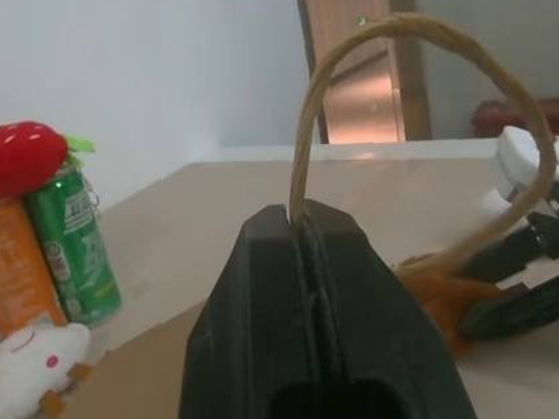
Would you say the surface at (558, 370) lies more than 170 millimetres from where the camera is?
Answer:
Yes.
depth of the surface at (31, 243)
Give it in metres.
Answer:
0.420 metres.
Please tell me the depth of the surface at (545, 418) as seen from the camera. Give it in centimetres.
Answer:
28.4 centimetres.
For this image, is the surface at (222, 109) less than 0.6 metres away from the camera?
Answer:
No.
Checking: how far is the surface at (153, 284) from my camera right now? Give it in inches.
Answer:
20.3 inches.
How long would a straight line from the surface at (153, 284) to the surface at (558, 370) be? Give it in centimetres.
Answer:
35.2 centimetres.
